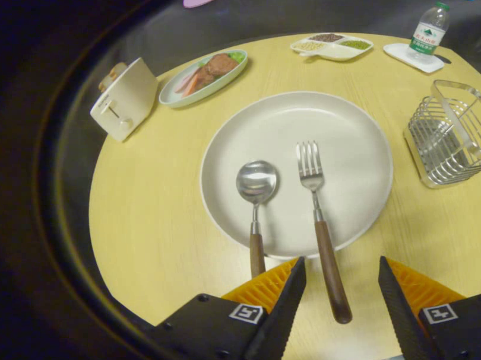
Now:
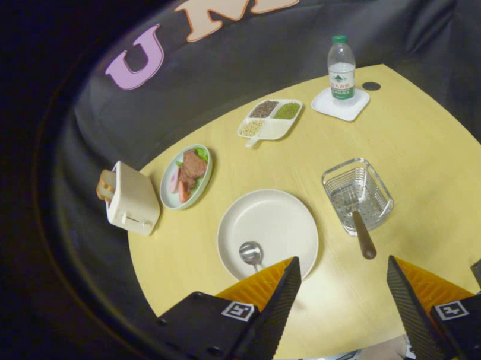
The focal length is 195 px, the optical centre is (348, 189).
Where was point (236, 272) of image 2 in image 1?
[218, 210]
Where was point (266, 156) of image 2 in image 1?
[318, 71]
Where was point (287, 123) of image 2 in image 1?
[354, 51]
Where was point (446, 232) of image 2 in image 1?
out of view
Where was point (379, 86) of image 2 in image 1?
[449, 62]
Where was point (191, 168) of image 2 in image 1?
[217, 65]
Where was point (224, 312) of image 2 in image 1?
on the gripper
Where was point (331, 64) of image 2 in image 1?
[423, 22]
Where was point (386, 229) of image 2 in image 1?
[462, 191]
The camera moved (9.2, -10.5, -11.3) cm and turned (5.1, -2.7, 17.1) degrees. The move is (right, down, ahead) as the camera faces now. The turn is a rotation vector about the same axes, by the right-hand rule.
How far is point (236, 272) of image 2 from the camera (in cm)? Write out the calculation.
Same point in image 1: (218, 210)
Lens distortion: too large to triangulate
Depth ≈ 28.4 cm
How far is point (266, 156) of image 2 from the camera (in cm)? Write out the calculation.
Same point in image 1: (318, 71)
Lens distortion: too large to triangulate
Depth ≈ 42.5 cm
